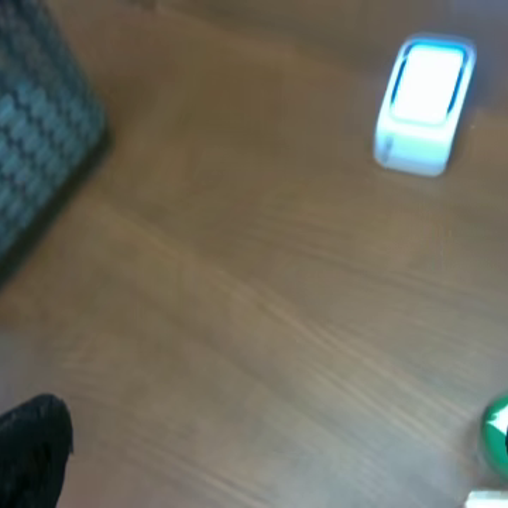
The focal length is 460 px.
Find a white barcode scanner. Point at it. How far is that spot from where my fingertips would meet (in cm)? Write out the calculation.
Where the fingertips would meet: pixel (291, 420), depth ~ 9.5 cm
White barcode scanner: pixel (435, 58), depth ~ 53.1 cm
Forward = object depth - fingertip depth = 53.1 - 9.5 = 43.6 cm
Right of the fingertips ~ 16.7 cm
Down from the fingertips ~ -26.0 cm
Total distance = sqrt(forward**2 + right**2 + down**2) = sqrt(43.6**2 + 16.7**2 + (-26.0)**2) = 53.4 cm
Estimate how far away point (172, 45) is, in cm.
79.2
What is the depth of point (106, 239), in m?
0.61
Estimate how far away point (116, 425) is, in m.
0.48
